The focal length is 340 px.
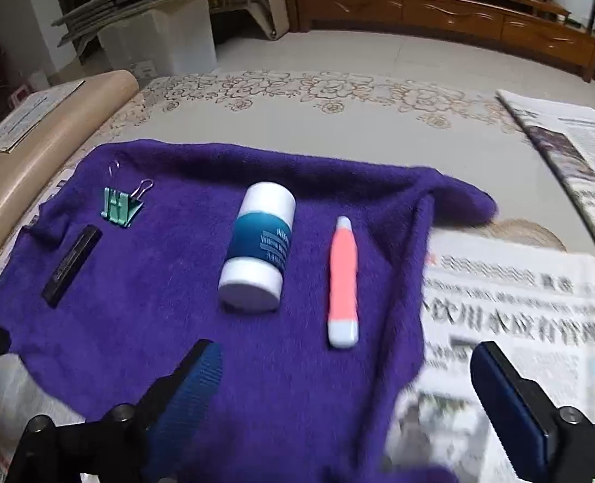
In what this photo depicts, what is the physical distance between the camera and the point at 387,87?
14.11 inches

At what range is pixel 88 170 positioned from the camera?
11.47 inches

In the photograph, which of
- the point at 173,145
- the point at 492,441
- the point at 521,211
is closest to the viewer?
the point at 492,441

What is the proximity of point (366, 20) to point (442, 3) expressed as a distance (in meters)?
0.443

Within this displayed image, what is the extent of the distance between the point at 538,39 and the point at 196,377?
6.726 ft

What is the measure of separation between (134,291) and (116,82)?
40.6 centimetres

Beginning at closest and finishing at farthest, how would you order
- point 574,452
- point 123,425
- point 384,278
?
1. point 574,452
2. point 123,425
3. point 384,278

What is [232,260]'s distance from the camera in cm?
18.3

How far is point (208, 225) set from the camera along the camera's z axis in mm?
248

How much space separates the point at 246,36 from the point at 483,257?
7.114 ft

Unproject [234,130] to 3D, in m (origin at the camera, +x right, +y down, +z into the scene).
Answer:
(-0.069, -0.116, 0.338)

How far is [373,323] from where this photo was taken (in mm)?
182

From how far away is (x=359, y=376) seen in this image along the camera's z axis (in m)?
0.164

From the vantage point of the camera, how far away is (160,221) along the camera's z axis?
26.0 cm

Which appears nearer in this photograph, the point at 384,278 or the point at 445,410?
the point at 445,410

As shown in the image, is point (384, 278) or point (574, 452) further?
point (384, 278)

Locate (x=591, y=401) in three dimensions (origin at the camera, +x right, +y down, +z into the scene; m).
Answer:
(0.168, 0.095, 0.122)

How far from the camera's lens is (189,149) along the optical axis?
266 mm

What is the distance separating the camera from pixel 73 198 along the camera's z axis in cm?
28.0

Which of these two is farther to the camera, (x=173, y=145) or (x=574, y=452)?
(x=173, y=145)

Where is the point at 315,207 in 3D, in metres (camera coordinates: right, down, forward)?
(0.013, -0.024, 0.241)

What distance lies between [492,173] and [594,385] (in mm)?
193

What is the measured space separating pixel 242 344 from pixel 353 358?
64mm
